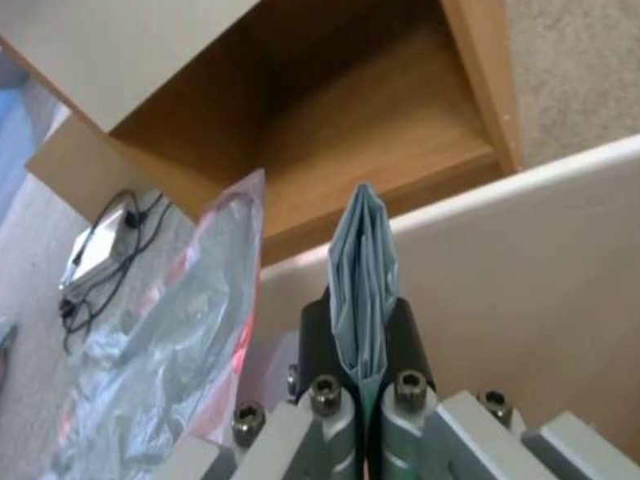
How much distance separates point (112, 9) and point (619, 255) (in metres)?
0.401

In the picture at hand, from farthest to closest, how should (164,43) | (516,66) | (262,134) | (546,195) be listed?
1. (262,134)
2. (516,66)
3. (164,43)
4. (546,195)

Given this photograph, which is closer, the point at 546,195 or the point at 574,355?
the point at 546,195

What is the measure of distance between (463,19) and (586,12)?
297 millimetres

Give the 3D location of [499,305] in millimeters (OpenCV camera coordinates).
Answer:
(94, 26, 208)

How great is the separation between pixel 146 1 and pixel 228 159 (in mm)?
273

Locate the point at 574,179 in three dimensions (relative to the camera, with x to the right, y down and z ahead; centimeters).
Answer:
(10.4, -1.8, 16.3)

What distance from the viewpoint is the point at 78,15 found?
0.369m

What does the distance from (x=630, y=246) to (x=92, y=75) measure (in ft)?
1.505

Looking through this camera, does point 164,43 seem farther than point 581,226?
Yes

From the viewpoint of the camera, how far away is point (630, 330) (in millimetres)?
195

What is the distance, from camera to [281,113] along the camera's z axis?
675 millimetres

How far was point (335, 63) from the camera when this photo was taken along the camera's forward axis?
0.637m

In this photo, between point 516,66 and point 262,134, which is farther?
point 262,134

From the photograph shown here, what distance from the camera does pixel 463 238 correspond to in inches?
7.60

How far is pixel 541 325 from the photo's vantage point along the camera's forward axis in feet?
0.684

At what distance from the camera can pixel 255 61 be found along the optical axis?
711 mm

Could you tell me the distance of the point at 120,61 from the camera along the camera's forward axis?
39.8cm

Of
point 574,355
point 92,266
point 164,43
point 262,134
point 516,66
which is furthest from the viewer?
point 92,266

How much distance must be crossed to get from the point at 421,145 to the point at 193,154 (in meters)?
0.308

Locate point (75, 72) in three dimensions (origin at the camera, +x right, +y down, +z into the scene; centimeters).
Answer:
(-25.2, -12.9, 41.4)

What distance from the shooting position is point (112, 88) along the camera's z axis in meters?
0.422

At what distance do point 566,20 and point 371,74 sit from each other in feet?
0.824
